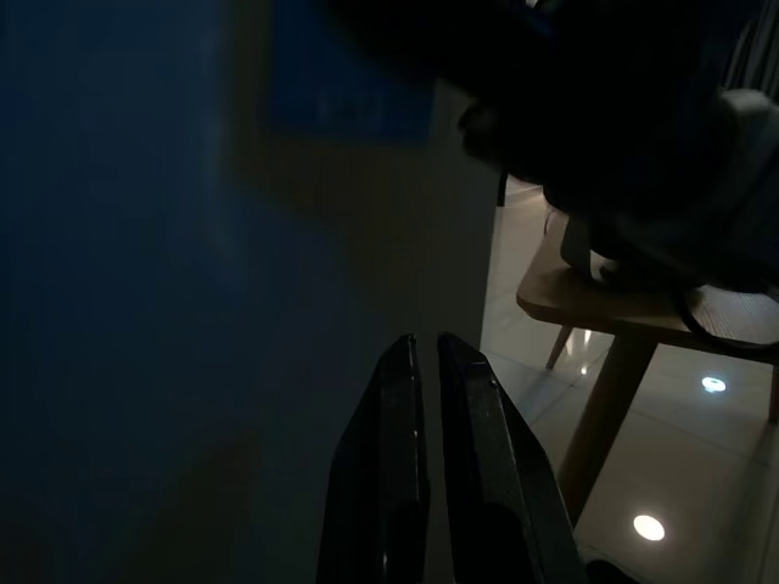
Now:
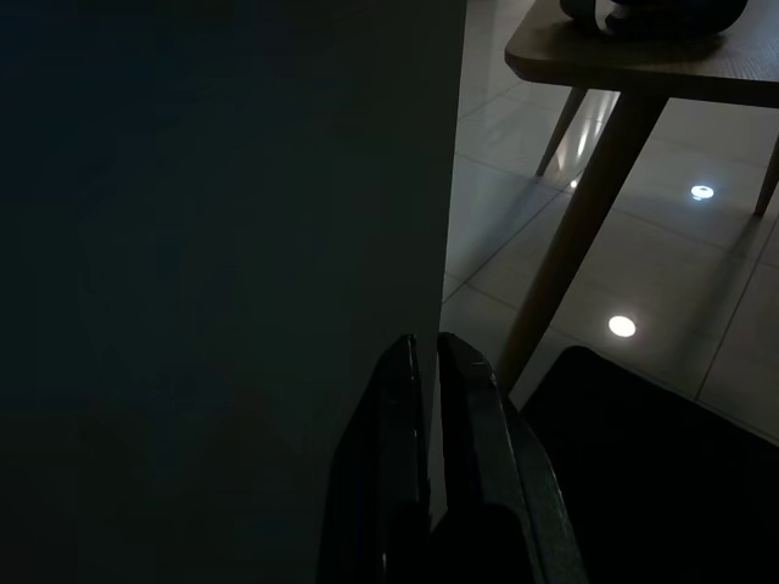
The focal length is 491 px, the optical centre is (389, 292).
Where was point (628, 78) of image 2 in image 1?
[623, 326]
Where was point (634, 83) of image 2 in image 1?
[629, 330]
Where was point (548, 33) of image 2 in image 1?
[551, 279]
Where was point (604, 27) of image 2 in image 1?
[598, 277]
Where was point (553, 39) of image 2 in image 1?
[556, 286]
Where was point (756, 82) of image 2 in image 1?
[734, 339]
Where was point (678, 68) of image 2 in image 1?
[666, 321]
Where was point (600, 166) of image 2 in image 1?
[606, 388]
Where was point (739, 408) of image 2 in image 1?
out of view
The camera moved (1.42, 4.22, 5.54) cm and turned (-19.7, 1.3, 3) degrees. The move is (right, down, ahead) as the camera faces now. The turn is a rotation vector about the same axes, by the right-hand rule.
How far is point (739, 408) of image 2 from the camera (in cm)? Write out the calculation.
Same point in image 1: out of view, so can't triangulate
Depth ~ 95.4 cm
